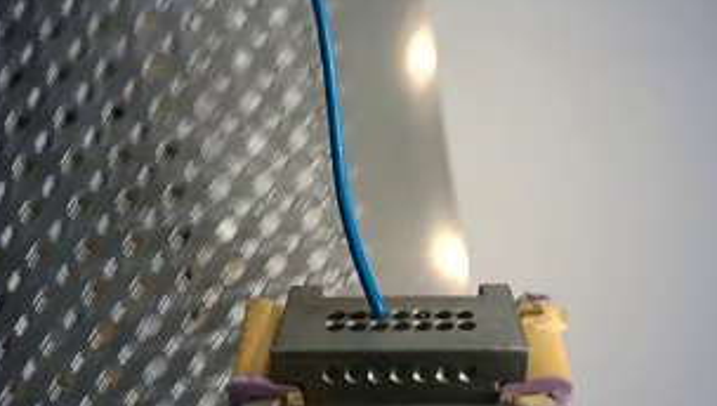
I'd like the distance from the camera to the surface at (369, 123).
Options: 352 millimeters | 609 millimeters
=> 352 millimeters
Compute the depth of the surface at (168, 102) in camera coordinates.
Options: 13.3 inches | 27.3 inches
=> 13.3 inches
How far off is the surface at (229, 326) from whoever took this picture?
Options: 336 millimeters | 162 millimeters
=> 336 millimeters
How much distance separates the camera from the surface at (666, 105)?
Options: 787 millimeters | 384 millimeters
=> 384 millimeters
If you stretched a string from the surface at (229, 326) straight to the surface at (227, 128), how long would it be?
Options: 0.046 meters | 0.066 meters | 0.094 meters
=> 0.094 meters
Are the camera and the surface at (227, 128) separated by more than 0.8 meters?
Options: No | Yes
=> No
